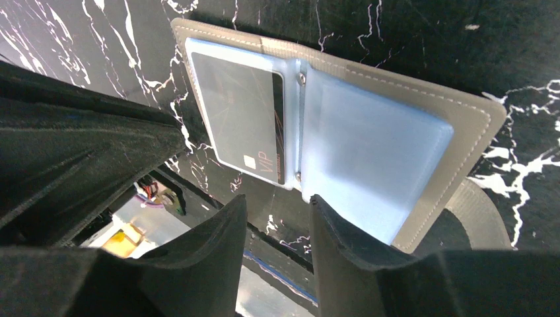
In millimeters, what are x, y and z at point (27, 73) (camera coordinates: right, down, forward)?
(-97, -34, 109)

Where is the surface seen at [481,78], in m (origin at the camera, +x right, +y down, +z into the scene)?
(0.069, -0.028, 0.097)

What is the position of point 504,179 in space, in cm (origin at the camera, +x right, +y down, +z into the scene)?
(9.2, 0.8, 11.6)

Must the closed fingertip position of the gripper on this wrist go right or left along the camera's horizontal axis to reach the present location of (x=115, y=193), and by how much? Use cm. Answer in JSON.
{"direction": "left", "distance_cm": 7.3}

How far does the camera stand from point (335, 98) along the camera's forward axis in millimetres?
122

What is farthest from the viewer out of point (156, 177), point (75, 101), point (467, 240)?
point (156, 177)

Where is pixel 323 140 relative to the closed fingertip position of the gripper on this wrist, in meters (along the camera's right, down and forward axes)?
(0.023, -0.029, -0.008)

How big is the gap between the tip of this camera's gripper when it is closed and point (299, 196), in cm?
6.6

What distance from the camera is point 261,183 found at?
234 millimetres

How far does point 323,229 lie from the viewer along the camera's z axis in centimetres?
9.7

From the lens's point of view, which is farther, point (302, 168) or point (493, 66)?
point (302, 168)

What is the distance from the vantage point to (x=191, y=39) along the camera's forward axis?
14.7 centimetres

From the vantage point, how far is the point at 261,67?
0.134 metres

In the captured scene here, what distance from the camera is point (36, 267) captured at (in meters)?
0.032

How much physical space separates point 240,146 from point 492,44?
137mm

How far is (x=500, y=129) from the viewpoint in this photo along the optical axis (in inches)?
4.11

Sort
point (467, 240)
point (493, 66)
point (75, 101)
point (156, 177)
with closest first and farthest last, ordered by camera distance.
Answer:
point (493, 66)
point (75, 101)
point (467, 240)
point (156, 177)

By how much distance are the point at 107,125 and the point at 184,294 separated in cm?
8.7

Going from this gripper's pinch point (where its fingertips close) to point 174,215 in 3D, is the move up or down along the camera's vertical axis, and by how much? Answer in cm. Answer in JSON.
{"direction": "down", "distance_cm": 6.8}

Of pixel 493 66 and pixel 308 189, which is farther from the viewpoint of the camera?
pixel 308 189

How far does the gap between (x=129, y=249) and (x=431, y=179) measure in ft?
2.832

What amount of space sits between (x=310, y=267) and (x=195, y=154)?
168 millimetres

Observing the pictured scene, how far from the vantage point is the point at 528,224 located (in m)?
0.123

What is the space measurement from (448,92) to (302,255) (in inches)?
8.58

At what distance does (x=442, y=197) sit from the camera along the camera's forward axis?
0.424ft

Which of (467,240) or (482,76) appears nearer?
(482,76)

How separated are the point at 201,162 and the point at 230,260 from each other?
0.601 feet
